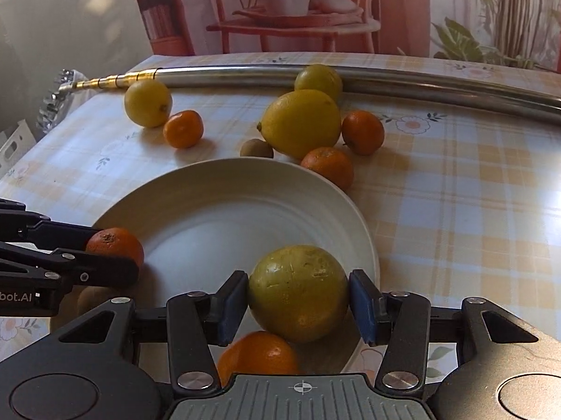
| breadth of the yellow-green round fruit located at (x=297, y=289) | 3.9 cm |
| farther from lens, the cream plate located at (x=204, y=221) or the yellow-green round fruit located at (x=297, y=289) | The cream plate |
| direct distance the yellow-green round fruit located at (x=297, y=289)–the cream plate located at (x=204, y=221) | 13.3 cm |
